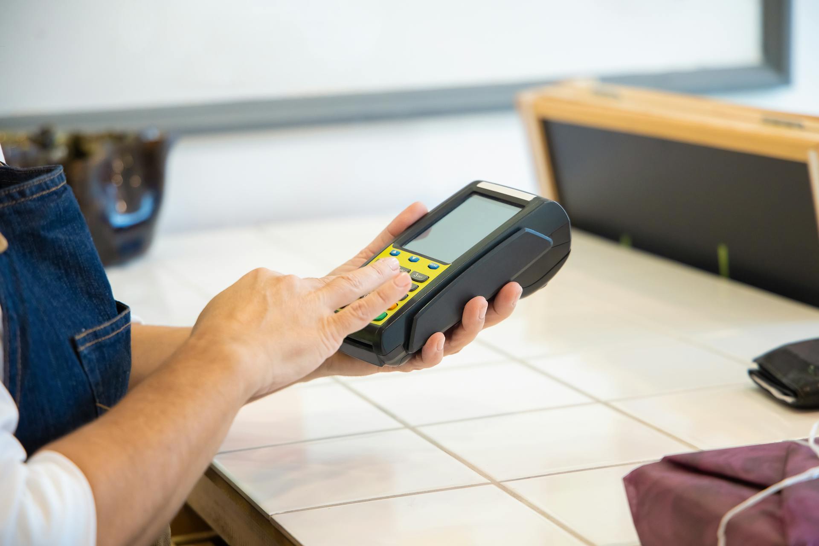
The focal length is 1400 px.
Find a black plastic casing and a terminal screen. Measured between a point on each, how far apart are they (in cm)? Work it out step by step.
Black plastic casing: at (470, 272), depth ≈ 97.5 cm
Terminal screen: at (462, 227), depth ≈ 102.7 cm
Offset in the image plane ≈ 3.3 cm
Depth offset = 102.7 - 97.5 = 5.2 cm
Distance = sqrt(offset in the image plane^2 + depth offset^2) = sqrt(3.3^2 + 5.2^2) = 6.2 cm
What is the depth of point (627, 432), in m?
1.030
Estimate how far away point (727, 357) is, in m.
1.186
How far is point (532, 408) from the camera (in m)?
1.087
